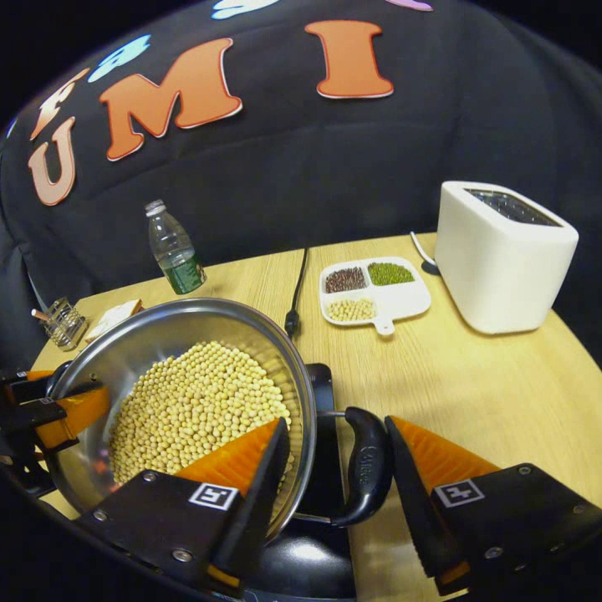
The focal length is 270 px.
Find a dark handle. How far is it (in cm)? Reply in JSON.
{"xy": [369, 475], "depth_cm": 10.7}
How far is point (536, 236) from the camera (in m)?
0.193
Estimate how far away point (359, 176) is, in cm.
51.4
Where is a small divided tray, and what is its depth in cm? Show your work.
Pixel: (402, 299)
Opposite edges: (319, 296), (430, 296)
Size in pixels = 430 - 319 = 111 px
True size ≈ 15.8 cm
Depth = focal length * true size / size in pixels = 270 * 15.8 / 111 = 38.4 cm
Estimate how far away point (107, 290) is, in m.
0.641
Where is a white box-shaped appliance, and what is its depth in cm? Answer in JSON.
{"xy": [507, 243], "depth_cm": 21.0}
